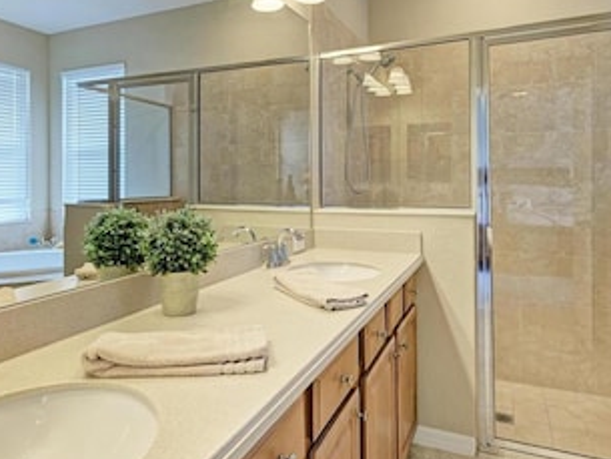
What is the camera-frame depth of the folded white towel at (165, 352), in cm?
85.4
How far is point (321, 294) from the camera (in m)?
1.37
